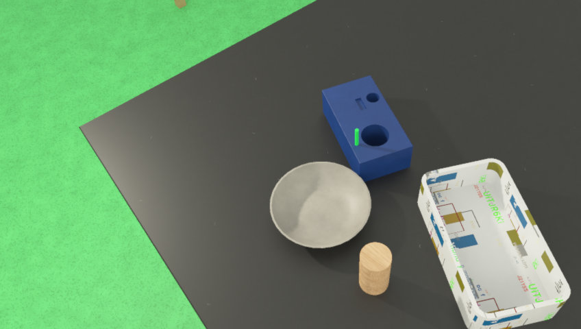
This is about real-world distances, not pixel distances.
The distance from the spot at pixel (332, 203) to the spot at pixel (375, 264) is 7 inches.
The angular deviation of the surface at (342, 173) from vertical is 36°.
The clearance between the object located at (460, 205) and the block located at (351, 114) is 2 inches.
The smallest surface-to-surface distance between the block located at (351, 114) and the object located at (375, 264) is 6 inches.
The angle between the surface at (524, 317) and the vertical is 0°.
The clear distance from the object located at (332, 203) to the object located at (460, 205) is 3 inches.
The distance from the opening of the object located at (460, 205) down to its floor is 2 inches.
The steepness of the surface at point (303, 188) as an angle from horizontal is 31°.
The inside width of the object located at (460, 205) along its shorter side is 5 inches.
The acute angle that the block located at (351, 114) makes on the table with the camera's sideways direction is 71°.
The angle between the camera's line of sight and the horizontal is 54°.
